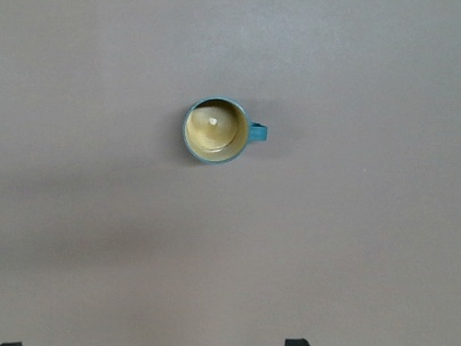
> Does the width of the cup near (218, 128) exceed 4 centimeters?
a) Yes b) No
a
